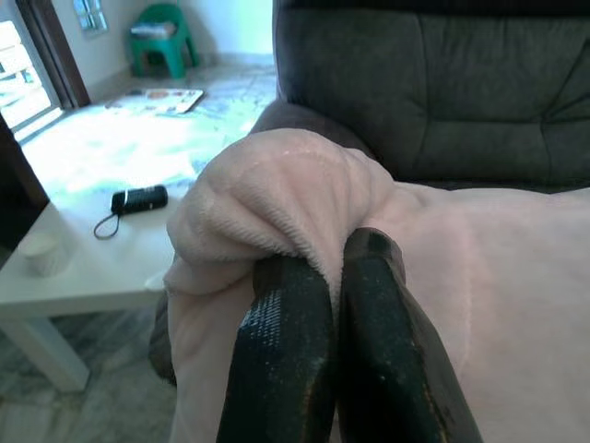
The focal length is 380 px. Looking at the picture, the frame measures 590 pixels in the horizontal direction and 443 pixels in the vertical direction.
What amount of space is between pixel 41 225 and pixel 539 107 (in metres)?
1.072

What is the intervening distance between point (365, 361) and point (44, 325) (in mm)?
898

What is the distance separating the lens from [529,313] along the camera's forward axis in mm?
99

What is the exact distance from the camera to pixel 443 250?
0.361ft

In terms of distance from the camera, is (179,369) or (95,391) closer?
(179,369)

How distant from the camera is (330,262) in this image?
0.230ft

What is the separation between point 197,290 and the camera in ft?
0.350

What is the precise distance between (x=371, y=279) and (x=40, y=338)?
902mm

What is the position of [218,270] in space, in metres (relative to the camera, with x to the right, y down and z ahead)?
(-0.020, 0.013, 0.094)

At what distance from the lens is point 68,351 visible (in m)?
0.822

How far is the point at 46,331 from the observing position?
76.3 centimetres

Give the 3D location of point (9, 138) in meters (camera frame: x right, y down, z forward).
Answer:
(-0.625, -0.174, 0.800)

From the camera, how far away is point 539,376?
9.0 cm

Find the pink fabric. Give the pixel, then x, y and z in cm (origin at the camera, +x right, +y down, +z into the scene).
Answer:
(277,208), at (-0.4, -0.2, 7.3)

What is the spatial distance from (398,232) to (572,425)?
0.062 meters

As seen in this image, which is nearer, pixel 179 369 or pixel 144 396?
pixel 179 369

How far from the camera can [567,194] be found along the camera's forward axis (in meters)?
0.144

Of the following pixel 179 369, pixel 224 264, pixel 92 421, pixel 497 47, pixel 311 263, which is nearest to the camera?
pixel 311 263
